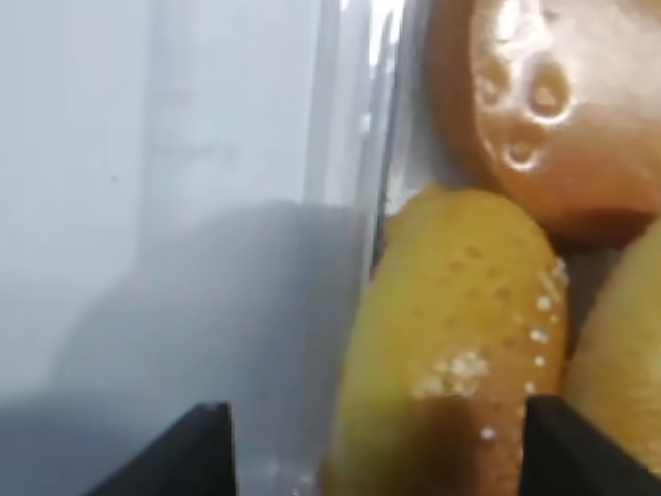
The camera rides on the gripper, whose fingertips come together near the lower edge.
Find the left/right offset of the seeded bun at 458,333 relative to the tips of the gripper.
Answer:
right by 1.3 cm
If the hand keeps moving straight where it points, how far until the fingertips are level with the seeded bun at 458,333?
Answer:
1.2 cm
